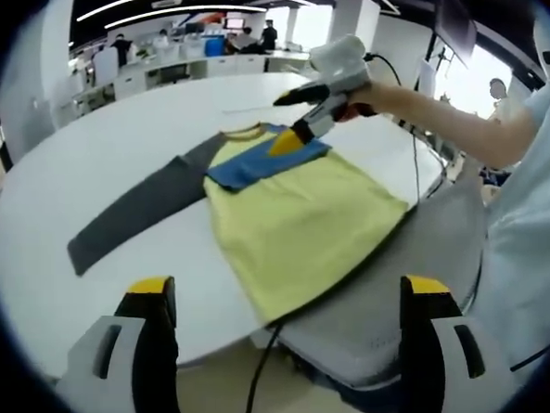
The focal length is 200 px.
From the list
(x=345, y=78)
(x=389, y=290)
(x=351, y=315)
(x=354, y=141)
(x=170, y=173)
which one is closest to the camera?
(x=345, y=78)

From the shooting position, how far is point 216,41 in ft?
5.634

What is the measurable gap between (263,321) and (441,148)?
8.007 feet

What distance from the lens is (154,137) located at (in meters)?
0.458

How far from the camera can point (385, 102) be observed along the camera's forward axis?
216mm

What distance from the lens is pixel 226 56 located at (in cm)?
184.2

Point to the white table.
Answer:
(103,154)

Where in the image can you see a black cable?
(256,377)

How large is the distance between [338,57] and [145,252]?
387mm

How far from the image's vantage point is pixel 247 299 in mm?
231

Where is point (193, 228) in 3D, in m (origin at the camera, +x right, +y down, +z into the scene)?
(-0.129, 0.036, 0.291)

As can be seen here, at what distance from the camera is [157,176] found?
0.357 m

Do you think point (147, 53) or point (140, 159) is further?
point (147, 53)

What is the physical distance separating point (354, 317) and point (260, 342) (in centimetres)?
12.8

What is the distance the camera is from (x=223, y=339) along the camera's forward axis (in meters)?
0.192

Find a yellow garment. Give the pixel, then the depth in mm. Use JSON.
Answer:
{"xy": [297, 219], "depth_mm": 325}

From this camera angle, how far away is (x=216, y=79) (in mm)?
915

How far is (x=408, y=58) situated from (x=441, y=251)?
16.402ft

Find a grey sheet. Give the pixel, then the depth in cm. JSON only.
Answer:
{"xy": [362, 307], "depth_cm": 23.0}

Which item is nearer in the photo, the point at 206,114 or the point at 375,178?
the point at 375,178

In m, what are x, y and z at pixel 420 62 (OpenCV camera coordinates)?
(0.713, -0.703, 0.563)
